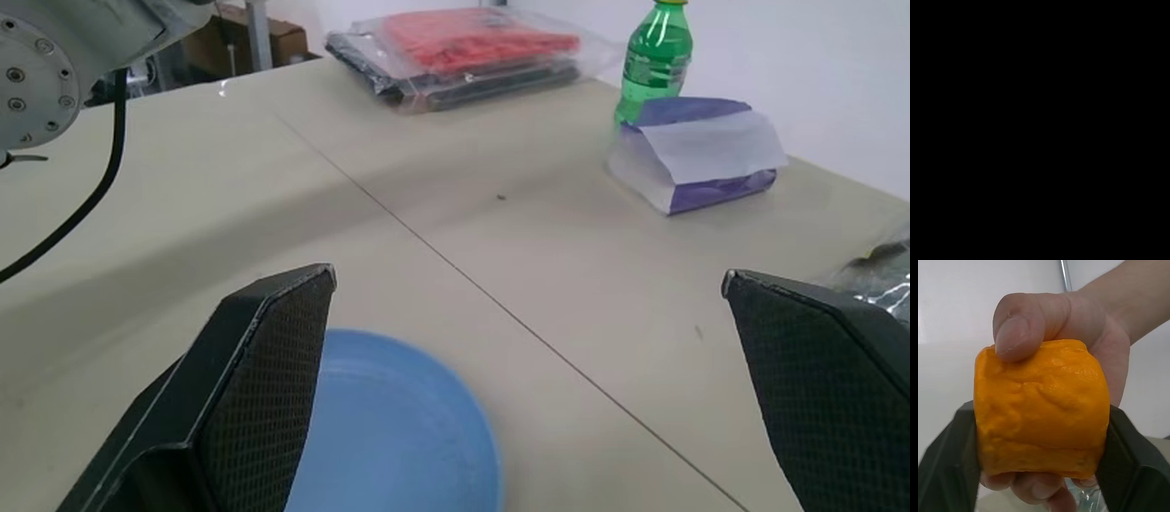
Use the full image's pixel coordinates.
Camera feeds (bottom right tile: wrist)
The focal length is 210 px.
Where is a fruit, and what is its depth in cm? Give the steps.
Position in the image: (1042, 408)
Endpoints: (973, 406), (1109, 409)
Span in the image = √((1109 - 973)² + (409 - 406)²) = 136 px
True span ≈ 4.8 cm
Depth = focal length · true span / span in the image = 210 · 4.8 / 136 = 7.4 cm
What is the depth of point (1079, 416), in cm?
7.0
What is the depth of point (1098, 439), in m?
0.073
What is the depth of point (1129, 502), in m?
0.066
